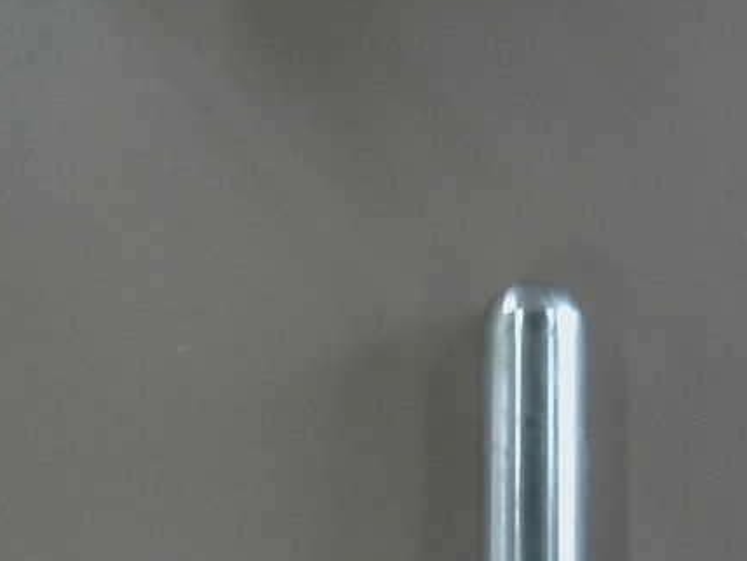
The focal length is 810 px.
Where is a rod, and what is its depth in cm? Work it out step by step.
Pixel: (531, 521)
Edge pixels: (487, 517), (582, 517)
Size in pixels = 582 - 487 = 95 px
Physical size: about 2.1 cm
Depth = focal length * physical size / size in pixels = 810 * 2.1 / 95 = 17.9 cm
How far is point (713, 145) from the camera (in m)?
0.20
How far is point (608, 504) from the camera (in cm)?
19.2
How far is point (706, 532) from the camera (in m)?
0.19
